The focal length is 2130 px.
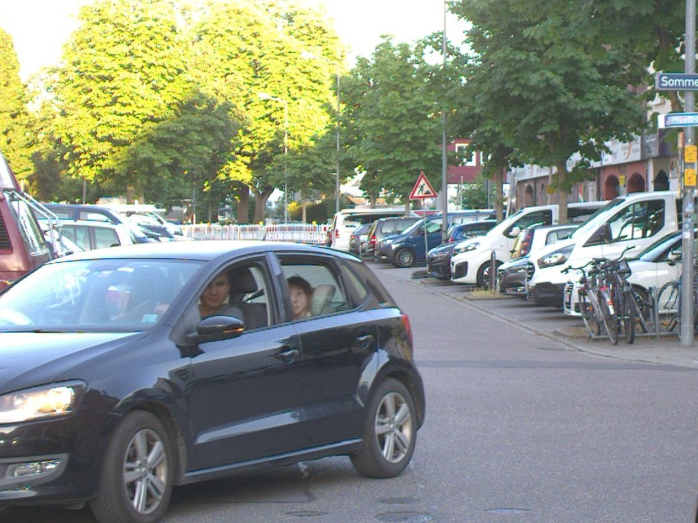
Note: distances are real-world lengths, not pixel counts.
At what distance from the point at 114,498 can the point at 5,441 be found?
0.60 metres

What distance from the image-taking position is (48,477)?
10.1 meters

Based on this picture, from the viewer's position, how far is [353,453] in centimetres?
1200

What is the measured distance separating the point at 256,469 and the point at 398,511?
30.6 inches

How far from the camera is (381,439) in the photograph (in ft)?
40.1

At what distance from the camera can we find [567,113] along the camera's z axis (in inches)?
1667

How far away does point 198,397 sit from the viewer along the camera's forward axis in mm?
10659

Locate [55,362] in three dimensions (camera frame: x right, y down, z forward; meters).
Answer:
(-1.43, 0.49, 10.37)

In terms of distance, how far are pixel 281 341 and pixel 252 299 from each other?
20.1 inches

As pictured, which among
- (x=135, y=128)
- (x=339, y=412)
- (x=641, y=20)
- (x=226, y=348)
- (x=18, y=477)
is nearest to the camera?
(x=18, y=477)

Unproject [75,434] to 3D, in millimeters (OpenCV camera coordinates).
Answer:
(-1307, 821, 10174)

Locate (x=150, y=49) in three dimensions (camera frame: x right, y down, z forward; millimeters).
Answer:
(-7043, -7460, 75317)

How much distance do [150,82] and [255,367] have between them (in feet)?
209

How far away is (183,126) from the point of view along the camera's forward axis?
244ft

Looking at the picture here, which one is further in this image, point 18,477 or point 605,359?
point 605,359

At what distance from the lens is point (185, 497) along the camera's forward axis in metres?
10.6

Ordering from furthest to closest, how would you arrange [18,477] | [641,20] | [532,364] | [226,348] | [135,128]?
[135,128]
[641,20]
[532,364]
[226,348]
[18,477]

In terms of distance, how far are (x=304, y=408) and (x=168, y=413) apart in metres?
1.05

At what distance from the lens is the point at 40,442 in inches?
398

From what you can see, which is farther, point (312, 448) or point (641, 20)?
point (641, 20)

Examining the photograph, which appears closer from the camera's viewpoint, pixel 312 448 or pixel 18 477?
pixel 18 477

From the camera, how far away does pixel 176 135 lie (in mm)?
74440

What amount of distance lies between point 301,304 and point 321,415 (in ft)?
4.00
